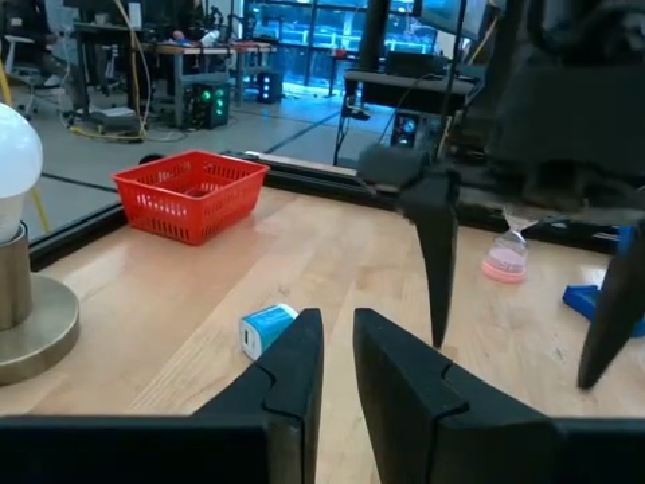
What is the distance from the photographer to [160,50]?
3.589 metres

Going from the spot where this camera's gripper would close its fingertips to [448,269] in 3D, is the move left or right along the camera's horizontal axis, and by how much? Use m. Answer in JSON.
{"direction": "right", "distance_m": 0.059}

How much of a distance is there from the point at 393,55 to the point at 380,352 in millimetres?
1037

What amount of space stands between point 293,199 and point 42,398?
40.3cm

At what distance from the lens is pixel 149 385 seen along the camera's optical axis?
25.7cm

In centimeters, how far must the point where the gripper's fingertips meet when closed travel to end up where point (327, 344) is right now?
21.7

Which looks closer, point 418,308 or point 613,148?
point 613,148

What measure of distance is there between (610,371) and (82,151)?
3.833 meters

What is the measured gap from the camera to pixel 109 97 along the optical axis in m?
3.928

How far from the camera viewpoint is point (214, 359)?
0.287 meters

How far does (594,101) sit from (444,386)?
0.133m

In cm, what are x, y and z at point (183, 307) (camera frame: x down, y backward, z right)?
(5.2, -33.7, -11.1)

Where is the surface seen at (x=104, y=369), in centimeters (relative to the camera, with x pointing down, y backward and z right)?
(8.0, -26.4, -13.8)

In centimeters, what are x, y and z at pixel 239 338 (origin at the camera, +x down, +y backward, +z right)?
(7.0, -31.2, -6.1)

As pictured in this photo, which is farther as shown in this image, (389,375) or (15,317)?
(15,317)

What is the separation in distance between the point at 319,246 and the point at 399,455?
39.7 cm

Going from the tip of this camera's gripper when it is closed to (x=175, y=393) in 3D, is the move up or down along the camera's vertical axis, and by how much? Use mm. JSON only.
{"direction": "down", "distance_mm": 71}

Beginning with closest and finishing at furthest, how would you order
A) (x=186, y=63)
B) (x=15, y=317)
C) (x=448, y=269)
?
1. (x=448, y=269)
2. (x=15, y=317)
3. (x=186, y=63)

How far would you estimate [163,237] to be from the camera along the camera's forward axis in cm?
44.0

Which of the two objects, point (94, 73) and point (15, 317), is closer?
point (15, 317)

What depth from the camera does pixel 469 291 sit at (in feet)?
1.386

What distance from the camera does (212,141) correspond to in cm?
364.1

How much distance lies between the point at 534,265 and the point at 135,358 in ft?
1.376

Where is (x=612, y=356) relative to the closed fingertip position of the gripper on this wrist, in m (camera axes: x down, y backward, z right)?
(0.031, -0.088, 0.124)

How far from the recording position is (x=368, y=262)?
17.69 inches

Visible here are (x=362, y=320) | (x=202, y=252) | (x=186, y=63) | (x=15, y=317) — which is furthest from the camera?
(x=186, y=63)

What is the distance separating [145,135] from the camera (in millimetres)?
3756
